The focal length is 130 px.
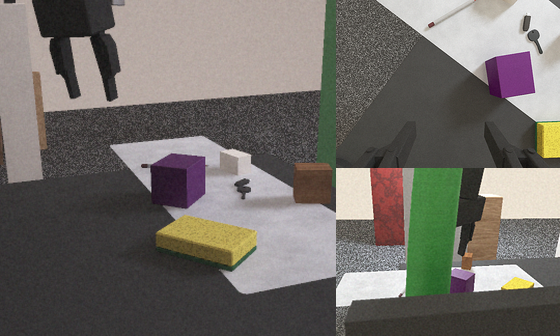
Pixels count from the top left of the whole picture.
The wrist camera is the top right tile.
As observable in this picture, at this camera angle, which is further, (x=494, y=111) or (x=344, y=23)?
(x=344, y=23)

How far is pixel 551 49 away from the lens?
0.300 m

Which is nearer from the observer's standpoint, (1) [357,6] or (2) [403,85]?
(2) [403,85]

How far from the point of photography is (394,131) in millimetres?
302

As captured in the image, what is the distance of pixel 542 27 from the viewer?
298 millimetres

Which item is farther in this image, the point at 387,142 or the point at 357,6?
the point at 357,6

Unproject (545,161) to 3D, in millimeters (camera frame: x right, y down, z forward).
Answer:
(226, 179, 310)

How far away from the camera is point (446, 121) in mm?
303

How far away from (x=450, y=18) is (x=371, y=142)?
330mm

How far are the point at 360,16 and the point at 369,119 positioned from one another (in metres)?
0.929

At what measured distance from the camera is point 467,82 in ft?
0.984

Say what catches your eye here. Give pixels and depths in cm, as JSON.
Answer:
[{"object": "box", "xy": [510, 75], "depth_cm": 23.6}, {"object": "plug", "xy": [526, 22], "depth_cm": 29.0}, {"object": "key", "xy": [534, 38], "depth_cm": 29.4}, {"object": "pen", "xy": [451, 13], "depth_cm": 28.5}]

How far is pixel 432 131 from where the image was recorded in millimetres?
303

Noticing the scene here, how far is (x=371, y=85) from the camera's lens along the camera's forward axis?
0.939 metres

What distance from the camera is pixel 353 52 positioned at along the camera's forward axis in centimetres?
92.8

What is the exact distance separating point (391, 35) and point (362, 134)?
31.39 inches

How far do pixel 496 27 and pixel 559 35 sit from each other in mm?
143

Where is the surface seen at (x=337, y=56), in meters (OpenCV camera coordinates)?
(-0.764, -0.191, 0.927)
